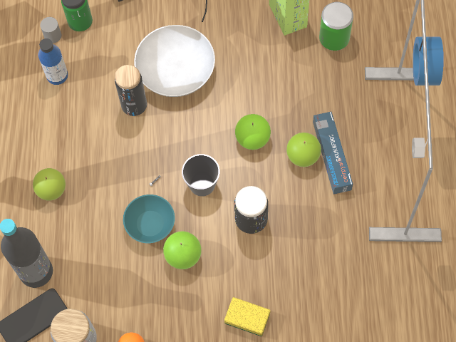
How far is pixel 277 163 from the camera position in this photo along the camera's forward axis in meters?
2.47

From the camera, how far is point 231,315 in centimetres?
231.1

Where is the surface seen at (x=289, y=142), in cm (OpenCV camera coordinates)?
(14.0, -6.4, 243.2)

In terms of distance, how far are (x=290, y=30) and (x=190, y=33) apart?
0.24 metres

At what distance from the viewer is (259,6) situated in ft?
8.65

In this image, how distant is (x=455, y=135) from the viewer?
2.49 metres

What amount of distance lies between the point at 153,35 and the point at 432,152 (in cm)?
71.6

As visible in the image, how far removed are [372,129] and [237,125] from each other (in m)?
0.32

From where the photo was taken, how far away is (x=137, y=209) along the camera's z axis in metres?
2.42

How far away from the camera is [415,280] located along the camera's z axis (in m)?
2.36

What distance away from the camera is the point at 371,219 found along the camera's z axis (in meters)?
2.42

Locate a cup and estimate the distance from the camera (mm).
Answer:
[201, 174], 2464 mm

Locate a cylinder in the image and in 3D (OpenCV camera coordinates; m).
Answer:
[50, 29], at (-0.424, -0.338, 2.563)

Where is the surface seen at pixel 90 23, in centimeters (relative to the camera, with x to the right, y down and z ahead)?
(-33.6, -36.0, 261.0)

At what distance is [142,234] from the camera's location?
7.910 ft

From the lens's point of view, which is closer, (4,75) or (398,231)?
(398,231)

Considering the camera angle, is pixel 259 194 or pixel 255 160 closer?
pixel 259 194

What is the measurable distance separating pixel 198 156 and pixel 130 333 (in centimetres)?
42.4

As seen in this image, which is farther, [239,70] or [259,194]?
[239,70]
